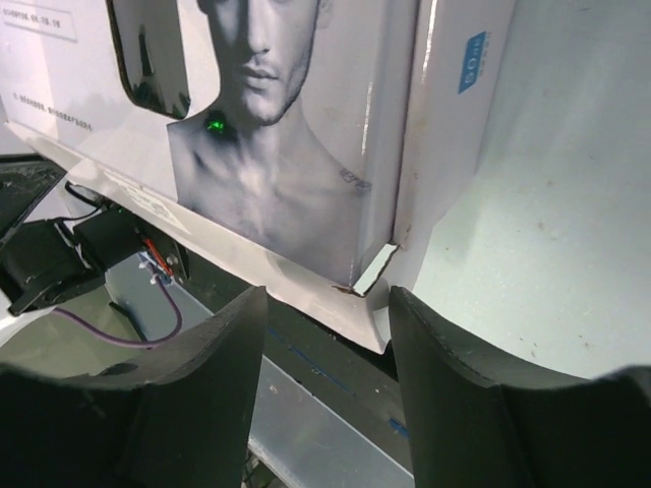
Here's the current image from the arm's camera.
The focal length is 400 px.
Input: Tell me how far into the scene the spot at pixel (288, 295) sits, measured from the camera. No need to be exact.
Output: 18 cm
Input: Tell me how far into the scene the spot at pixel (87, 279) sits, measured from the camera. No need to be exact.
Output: 45 cm
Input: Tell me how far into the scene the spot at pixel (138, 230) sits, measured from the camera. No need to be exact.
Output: 50 cm
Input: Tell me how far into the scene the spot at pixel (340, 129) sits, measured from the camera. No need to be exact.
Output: 12 cm
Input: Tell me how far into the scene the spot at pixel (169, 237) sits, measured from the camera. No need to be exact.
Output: 47 cm
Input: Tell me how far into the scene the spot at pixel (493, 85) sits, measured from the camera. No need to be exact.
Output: 16 cm
